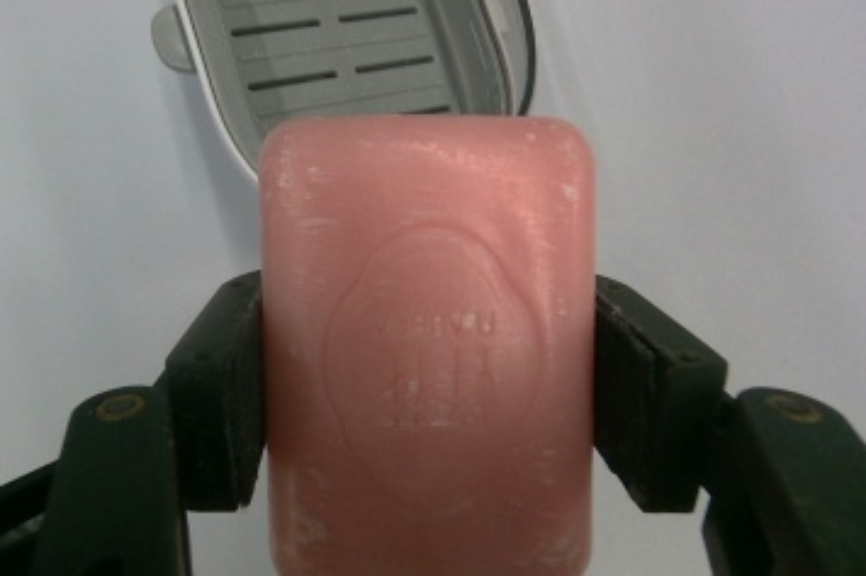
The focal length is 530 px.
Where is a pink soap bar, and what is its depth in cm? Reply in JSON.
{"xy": [426, 210], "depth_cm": 7.7}
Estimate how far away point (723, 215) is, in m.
0.184
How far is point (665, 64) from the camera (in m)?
0.189
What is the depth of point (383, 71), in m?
0.186
